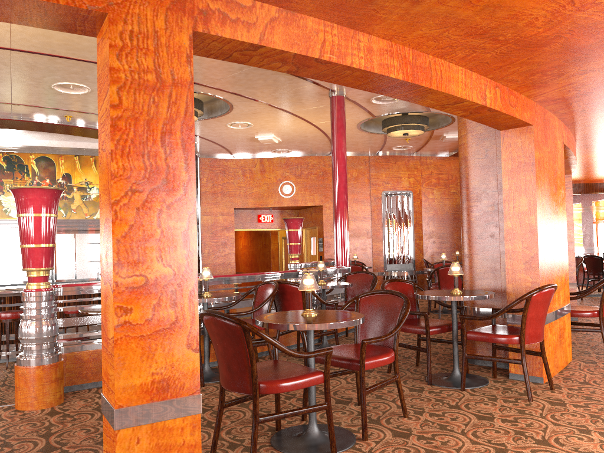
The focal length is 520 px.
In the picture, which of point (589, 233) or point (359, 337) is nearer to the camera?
point (359, 337)

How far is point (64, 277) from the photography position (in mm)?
10761

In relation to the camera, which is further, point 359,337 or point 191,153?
point 359,337

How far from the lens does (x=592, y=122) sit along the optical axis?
5040mm

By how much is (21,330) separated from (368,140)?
7718mm

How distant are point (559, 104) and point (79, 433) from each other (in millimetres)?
4332

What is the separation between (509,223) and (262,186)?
7897mm

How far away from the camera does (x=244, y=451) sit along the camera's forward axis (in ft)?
9.53

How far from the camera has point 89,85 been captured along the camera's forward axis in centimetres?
648

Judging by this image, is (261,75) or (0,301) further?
(0,301)

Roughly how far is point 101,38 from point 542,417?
330 centimetres

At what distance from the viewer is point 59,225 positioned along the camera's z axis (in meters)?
10.5

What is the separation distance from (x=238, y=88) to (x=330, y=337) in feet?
11.1

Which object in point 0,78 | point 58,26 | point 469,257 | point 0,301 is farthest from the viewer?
point 0,301

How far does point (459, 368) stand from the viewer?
469 centimetres

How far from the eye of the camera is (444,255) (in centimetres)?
856

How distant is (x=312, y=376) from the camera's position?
2781 mm

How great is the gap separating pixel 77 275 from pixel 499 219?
8966 millimetres

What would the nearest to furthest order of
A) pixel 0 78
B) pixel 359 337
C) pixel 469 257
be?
1. pixel 359 337
2. pixel 469 257
3. pixel 0 78

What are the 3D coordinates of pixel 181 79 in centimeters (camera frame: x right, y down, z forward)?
(-50, -64, 217)

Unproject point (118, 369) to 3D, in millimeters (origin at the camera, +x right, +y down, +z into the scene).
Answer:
(-700, 519, 1998)

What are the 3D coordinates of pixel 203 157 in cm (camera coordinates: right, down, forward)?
(-216, -168, 1149)

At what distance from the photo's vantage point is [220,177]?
11.6 metres
